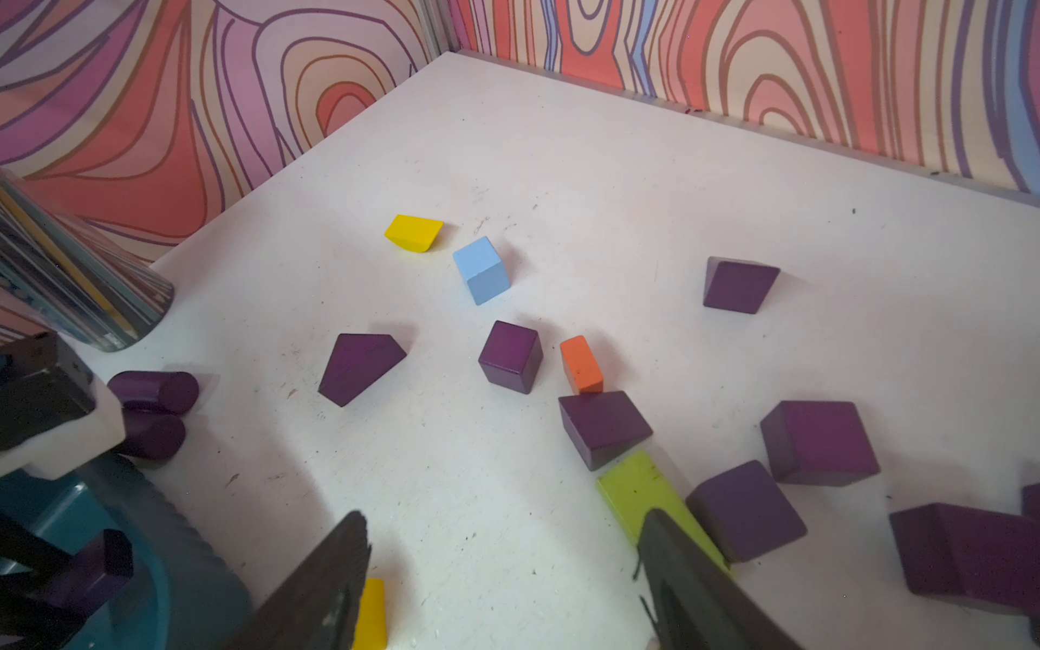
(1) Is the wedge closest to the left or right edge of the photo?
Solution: left
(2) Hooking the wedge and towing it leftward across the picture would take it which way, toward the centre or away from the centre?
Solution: away from the centre
